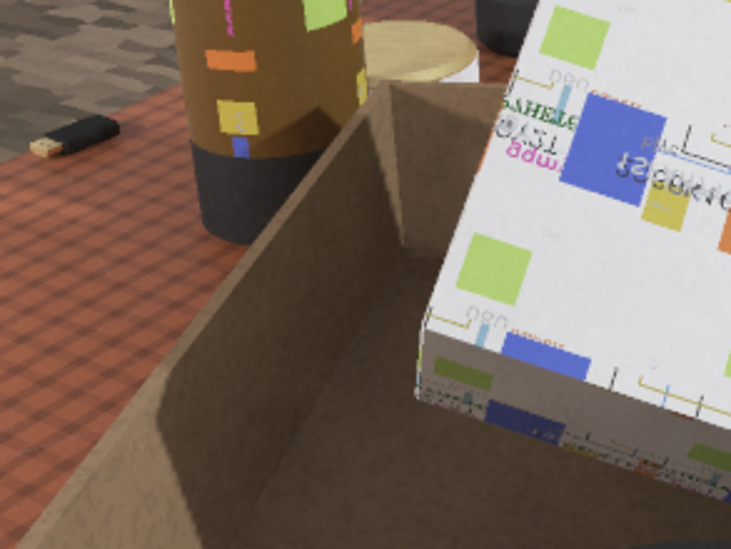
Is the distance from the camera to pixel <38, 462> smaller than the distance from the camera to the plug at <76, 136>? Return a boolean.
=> true
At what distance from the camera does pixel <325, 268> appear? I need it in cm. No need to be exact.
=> 56
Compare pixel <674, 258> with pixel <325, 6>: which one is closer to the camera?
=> pixel <674, 258>
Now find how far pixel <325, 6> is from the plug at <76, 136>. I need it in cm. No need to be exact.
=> 19
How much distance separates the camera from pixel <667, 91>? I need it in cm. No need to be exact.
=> 40
